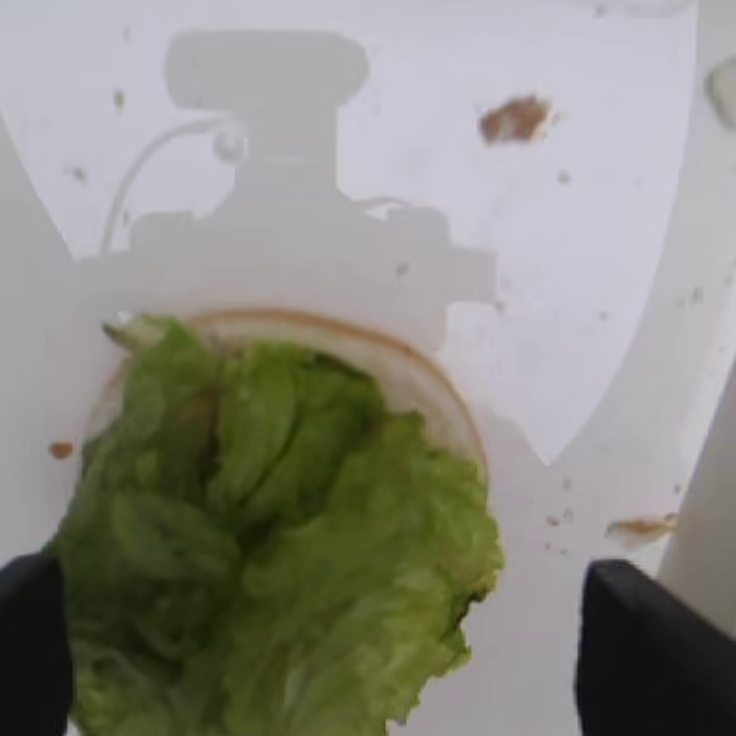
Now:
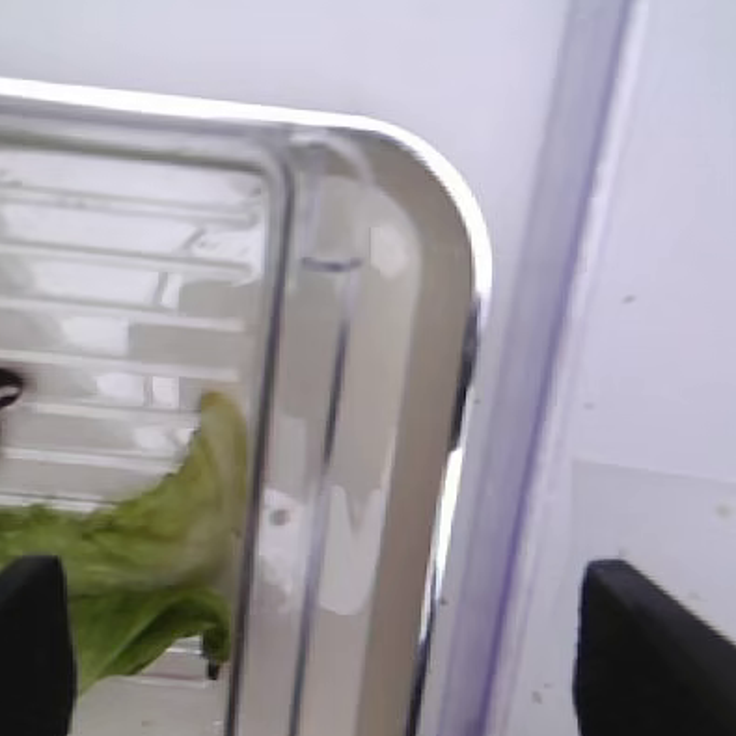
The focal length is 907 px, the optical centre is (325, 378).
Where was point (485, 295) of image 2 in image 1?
out of view
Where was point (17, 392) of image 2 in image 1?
out of view
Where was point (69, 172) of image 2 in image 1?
out of view
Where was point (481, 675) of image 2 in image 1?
out of view
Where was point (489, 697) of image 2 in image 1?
out of view
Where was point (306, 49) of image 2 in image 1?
out of view
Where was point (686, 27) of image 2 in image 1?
out of view
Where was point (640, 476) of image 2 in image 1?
out of view
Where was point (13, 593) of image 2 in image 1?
on the gripper
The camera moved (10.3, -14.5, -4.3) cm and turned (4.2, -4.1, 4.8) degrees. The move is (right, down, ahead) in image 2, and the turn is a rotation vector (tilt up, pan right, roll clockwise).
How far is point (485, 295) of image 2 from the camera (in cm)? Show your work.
Match in image 1: out of view, so can't triangulate
Estimated depth ≈ 19.9 cm
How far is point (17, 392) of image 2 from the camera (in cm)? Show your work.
Match in image 1: out of view, so can't triangulate
Estimated depth ≈ 20.3 cm
